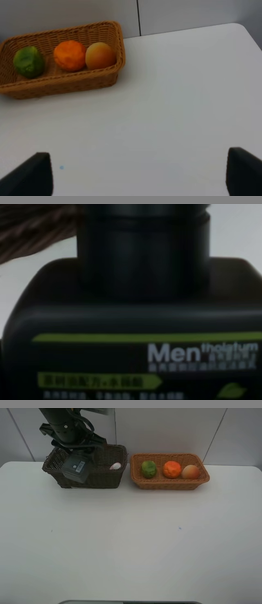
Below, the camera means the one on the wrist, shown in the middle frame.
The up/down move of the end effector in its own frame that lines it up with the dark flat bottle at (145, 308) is 2.6 cm up.
